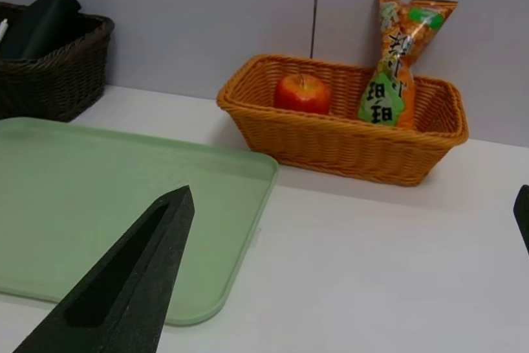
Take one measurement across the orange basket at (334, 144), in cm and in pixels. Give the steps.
Actual size ≈ 28.0 cm
Edges: (217, 97), (465, 140)
Apparent size = √((465 - 217)² + (140 - 97)²) = 252 px
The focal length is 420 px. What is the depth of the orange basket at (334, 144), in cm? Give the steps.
Distance from the camera = focal length × actual size / apparent size = 420 × 28.0 / 252 = 46.7 cm
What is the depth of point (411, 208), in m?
0.496
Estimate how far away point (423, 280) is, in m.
0.405
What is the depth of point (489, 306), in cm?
38.7
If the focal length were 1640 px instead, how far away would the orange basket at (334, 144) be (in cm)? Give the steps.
Distance from the camera = focal length × actual size / apparent size = 1640 × 28.0 / 252 = 182.2 cm
